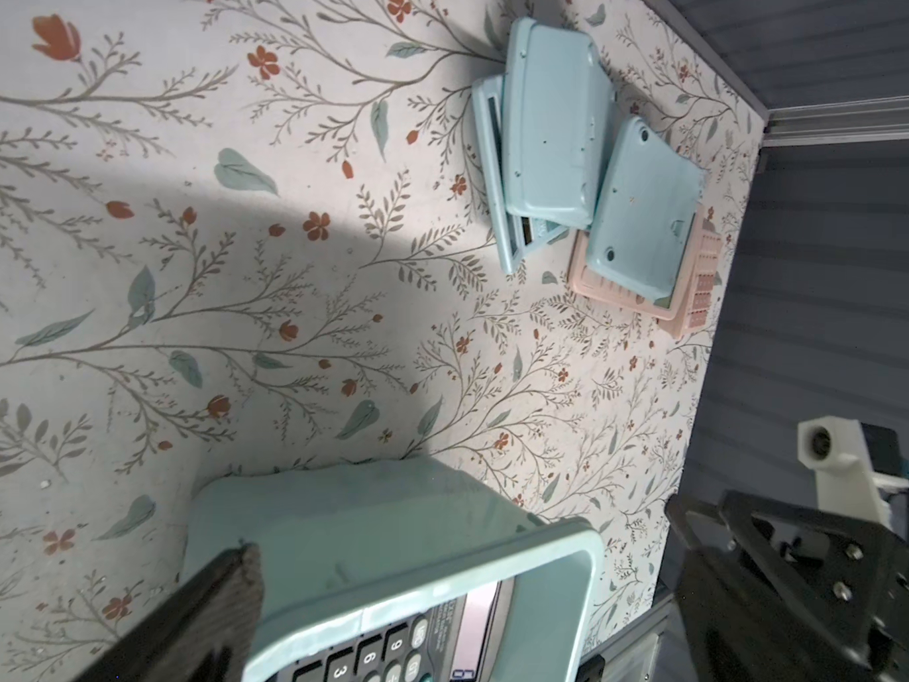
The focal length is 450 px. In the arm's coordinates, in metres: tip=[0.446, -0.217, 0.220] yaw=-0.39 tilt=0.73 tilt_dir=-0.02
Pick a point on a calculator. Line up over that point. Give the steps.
Calculator: at (418, 661)
Where the gripper would land: (230, 351)
Offset right in the image ≈ 0.062 m
Offset up in the image ≈ -0.170 m
Image right, in the arm's axes = (cos(yaw), sin(yaw)) = (cos(-0.39), sin(-0.39)) = (0.925, -0.380)
Image up, in the arm's axes = (-sin(yaw), cos(yaw)) = (0.380, 0.925)
Move = offset right · image right + offset up · image up = 0.062 · (0.925, -0.380) + (-0.170) · (0.380, 0.925) = (-0.007, -0.181) m
Target = tip + move = (0.446, -0.217) + (-0.007, -0.181) = (0.439, -0.398) m
Distance to move = √((-0.007)² + (-0.181)²) = 0.181 m
Lined up to begin with (within 0.02 m)? 0.181 ≥ 0.02, so no
